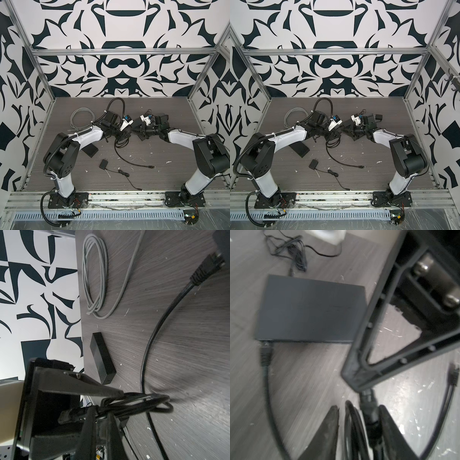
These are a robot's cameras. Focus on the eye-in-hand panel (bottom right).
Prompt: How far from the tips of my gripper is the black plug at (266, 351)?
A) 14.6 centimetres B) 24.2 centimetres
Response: A)

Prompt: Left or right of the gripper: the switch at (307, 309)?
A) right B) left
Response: B)

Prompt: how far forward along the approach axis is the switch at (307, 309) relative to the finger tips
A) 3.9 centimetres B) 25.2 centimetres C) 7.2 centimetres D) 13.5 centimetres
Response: D)

